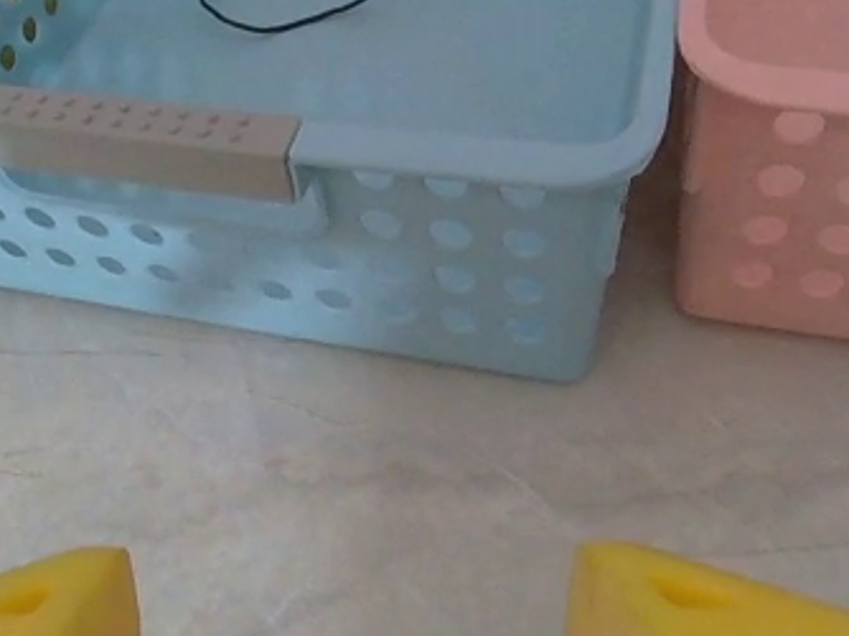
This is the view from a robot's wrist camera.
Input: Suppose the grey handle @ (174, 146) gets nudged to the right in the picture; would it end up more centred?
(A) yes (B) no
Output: (A)
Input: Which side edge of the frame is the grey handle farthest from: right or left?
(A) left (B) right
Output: (B)
